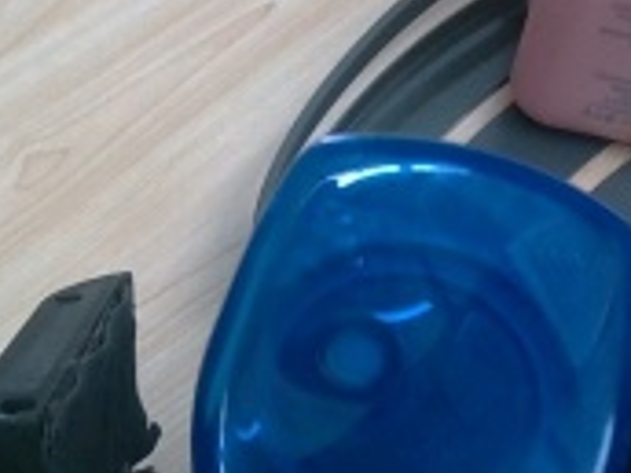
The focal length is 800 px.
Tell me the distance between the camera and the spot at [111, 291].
10.4 cm
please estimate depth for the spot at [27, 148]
26.7 cm
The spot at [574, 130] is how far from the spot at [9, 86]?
19.2 cm
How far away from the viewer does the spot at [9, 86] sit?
27.9 cm
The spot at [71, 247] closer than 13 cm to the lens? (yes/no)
no
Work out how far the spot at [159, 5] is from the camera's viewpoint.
29.7 cm
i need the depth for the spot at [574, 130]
26.6 cm
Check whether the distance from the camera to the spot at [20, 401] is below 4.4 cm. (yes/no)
no
